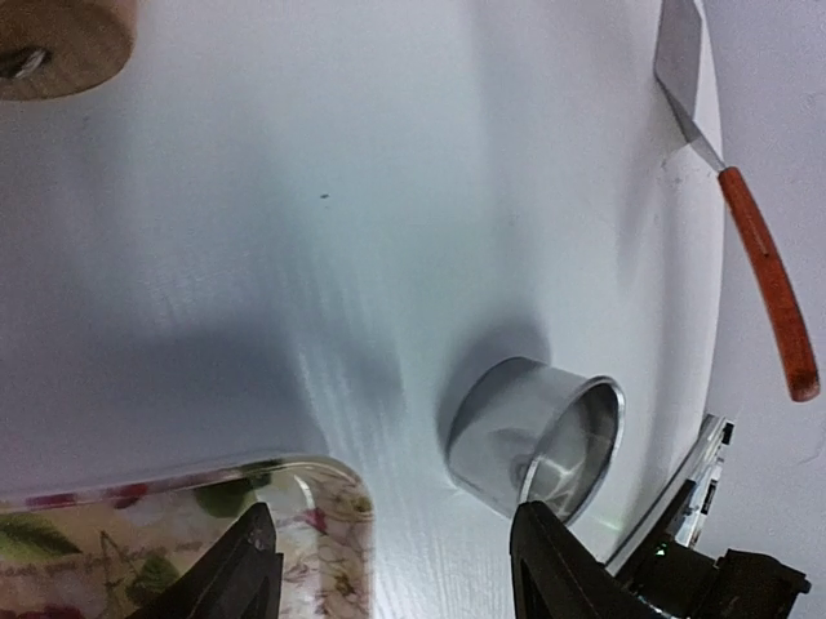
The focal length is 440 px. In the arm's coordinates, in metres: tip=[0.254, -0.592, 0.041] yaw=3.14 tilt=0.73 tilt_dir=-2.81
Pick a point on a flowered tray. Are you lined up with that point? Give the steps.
Flowered tray: pixel (87, 555)
Spot straight below the gripper: (374, 502)
Error right in the image ≈ -0.072 m
Error up in the image ≈ -0.002 m
Image right, in the arm's axes = (cos(yaw), sin(yaw)) = (cos(3.14), sin(3.14)) = (-1.000, 0.002)
Image up, in the arm's axes = (-sin(yaw), cos(yaw)) = (-0.002, -1.000)
Move = error right × image right + error up × image up = -0.072 × (-1.000, 0.002) + (-0.002) × (-0.002, -1.000) = (0.072, 0.002) m
Goal = tip + move = (0.254, -0.592) + (0.072, 0.002) = (0.326, -0.590) m
Length of the move = √(0.072² + 0.002²) = 0.072 m
Lined up (within 0.02 m)? 0.072 ≥ 0.02, so no
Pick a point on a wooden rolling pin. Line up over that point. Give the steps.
Wooden rolling pin: pixel (61, 45)
Spot straight below the gripper: (374, 502)
Error right in the image ≈ -0.057 m
Error up in the image ≈ 0.097 m
Image right, in the arm's axes = (cos(yaw), sin(yaw)) = (cos(3.14), sin(3.14)) = (-1.000, 0.002)
Image up, in the arm's axes = (-sin(yaw), cos(yaw)) = (-0.002, -1.000)
Move = error right × image right + error up × image up = -0.057 × (-1.000, 0.002) + 0.097 × (-0.002, -1.000) = (0.057, -0.097) m
Goal = tip + move = (0.254, -0.592) + (0.057, -0.097) = (0.311, -0.689) m
Length of the move = √(0.057² + (-0.097)²) = 0.113 m
Lined up before the move (within 0.02 m)? 0.113 ≥ 0.02, so no
